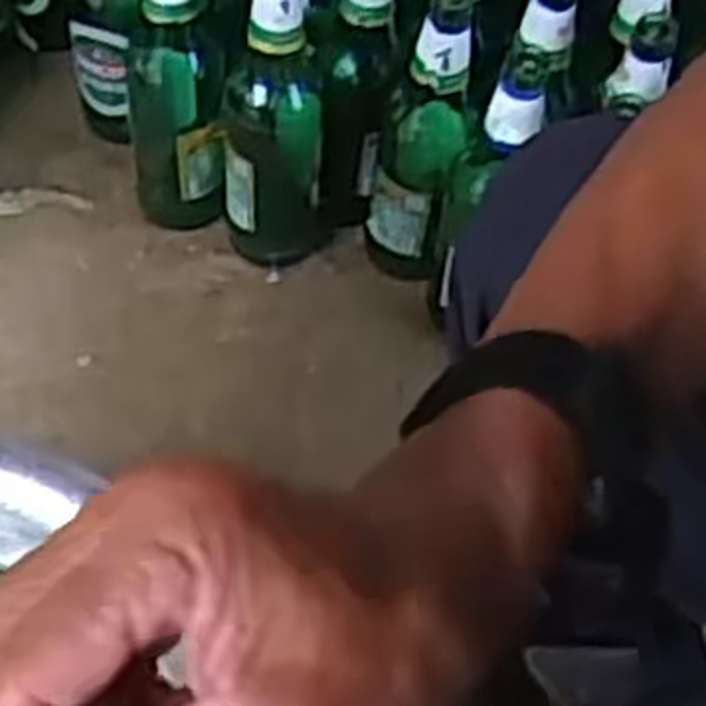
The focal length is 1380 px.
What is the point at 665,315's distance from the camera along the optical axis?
0.376 meters

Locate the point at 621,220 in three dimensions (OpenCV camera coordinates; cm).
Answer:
(7.6, -3.8, 39.2)

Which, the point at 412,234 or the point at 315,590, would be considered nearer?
the point at 315,590

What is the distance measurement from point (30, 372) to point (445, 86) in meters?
0.356

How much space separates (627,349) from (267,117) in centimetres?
62.6

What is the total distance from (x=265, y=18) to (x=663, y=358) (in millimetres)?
558

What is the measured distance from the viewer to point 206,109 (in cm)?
99.6

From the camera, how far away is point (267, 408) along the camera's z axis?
38.90 inches

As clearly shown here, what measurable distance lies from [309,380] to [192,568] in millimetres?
718

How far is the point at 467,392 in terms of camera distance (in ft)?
1.215

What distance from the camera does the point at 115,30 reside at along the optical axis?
99.3cm

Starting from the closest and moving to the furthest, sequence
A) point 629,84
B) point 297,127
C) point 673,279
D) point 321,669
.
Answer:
point 321,669 → point 673,279 → point 629,84 → point 297,127

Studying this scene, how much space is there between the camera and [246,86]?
937 mm

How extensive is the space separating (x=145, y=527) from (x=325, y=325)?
738mm

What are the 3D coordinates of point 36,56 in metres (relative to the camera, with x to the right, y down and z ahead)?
(-0.269, -0.252, 1.155)

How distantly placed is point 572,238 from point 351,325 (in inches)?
24.66

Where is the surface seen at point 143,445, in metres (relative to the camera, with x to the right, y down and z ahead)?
(-0.146, 0.065, 0.966)

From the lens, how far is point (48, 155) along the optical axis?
1.100 metres

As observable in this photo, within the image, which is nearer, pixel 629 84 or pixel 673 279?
pixel 673 279

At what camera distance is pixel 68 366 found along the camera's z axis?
0.988 meters

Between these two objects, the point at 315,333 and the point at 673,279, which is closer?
the point at 673,279

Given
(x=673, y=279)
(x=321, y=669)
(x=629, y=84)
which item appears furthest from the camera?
(x=629, y=84)

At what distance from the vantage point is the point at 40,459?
1.901ft
